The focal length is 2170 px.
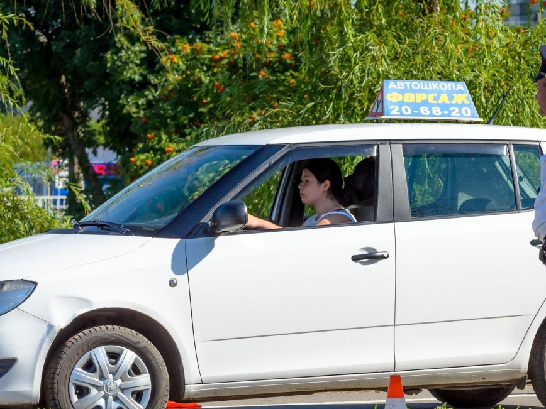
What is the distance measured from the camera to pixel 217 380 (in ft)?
38.1

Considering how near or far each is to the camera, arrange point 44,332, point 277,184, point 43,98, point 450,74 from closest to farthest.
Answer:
1. point 44,332
2. point 277,184
3. point 450,74
4. point 43,98

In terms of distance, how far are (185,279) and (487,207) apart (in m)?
2.21

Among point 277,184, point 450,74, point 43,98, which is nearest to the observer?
point 277,184

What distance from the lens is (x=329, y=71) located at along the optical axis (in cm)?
2126

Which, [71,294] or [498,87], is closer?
[71,294]

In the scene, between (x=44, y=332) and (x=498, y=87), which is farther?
(x=498, y=87)

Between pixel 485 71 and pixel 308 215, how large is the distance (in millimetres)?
6665

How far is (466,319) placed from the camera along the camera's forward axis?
12386 millimetres

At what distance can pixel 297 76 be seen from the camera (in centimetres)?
2295

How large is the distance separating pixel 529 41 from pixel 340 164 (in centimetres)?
834

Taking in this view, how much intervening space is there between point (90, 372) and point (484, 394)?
4.21m

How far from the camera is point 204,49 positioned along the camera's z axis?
36.1 metres

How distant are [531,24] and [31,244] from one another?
1175cm

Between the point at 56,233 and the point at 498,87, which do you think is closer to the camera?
the point at 56,233

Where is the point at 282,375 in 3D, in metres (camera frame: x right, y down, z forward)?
(0.05, 0.93, 11.80)

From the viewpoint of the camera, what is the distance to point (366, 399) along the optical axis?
15.9 meters

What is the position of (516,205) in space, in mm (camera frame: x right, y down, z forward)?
(1455, 4, 12949)

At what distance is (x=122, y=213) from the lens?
12.6 metres

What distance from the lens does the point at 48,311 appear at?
11.1 metres

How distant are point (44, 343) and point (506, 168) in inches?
135

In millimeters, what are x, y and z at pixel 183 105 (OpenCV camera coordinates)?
(-1614, -1802, 39428)

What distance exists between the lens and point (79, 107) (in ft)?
177
